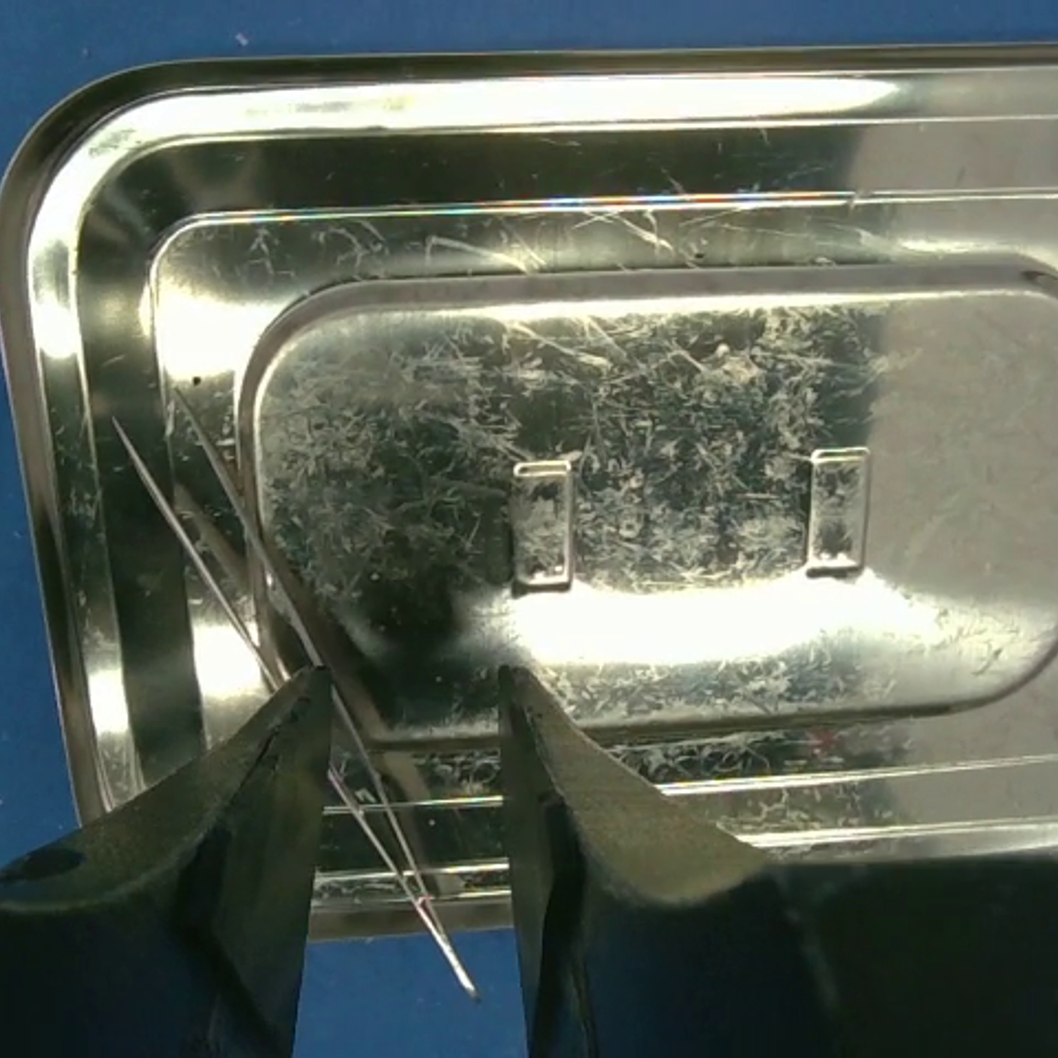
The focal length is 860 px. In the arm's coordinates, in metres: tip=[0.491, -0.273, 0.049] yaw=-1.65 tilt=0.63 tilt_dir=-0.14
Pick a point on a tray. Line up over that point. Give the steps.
Tray: at (627, 100)
Where the gripper would land: (415, 632)
Offset right in the picture ~ 0.037 m
Offset up in the picture ~ 0.099 m
Picture right, in the arm's axes = (cos(yaw), sin(yaw)) = (cos(-1.65), sin(-1.65)) = (-0.079, -0.997)
Picture up, in the arm's axes = (-sin(yaw), cos(yaw)) = (0.997, -0.079)
Move = offset right * picture right + offset up * picture up = 0.037 * (-0.079, -0.997) + 0.099 * (0.997, -0.079) = (0.096, -0.045) m
New position = tip + move = (0.491, -0.273) + (0.096, -0.045) = (0.587, -0.318) m
Distance to move = sqrt(0.096**2 + (-0.045)**2) = 0.106 m
Lined up before the move (within 0.02 m)? 0.106 >= 0.02, so no
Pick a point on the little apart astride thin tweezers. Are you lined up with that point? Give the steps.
Little apart astride thin tweezers: at (402, 880)
Where the gripper would land: (415, 632)
Offset right in the picture ~ -0.003 m
Offset up in the picture ~ -0.055 m
Picture right, in the arm's axes = (cos(yaw), sin(yaw)) = (cos(-1.65), sin(-1.65)) = (-0.079, -0.997)
Picture up, in the arm's axes = (-sin(yaw), cos(yaw)) = (0.997, -0.079)
Move = offset right * picture right + offset up * picture up = -0.003 * (-0.079, -0.997) + (-0.055) * (0.997, -0.079) = (-0.055, 0.007) m
New position = tip + move = (0.491, -0.273) + (-0.055, 0.007) = (0.436, -0.266) m
Distance to move = sqrt((-0.055)**2 + 0.007**2) = 0.055 m
Lined up (within 0.02 m)? 0.055 >= 0.02, so no
